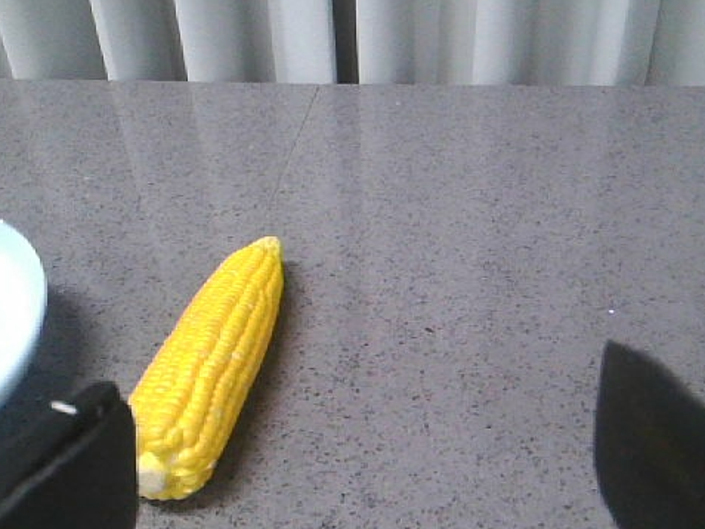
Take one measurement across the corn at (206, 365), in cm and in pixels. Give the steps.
True size ≈ 4.5 cm
Endpoints: (163, 346), (250, 385)
Size in pixels = √((250 - 163)² + (385 - 346)²) = 95 px
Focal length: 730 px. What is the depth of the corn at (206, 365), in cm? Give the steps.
Depth = focal length × true size / size in pixels = 730 × 4.5 / 95 = 34.6 cm
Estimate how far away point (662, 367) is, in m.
0.386
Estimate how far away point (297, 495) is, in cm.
32.9
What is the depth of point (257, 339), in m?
0.372
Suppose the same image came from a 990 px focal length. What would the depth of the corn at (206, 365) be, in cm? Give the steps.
Depth = focal length × true size / size in pixels = 990 × 4.5 / 95 = 46.9 cm
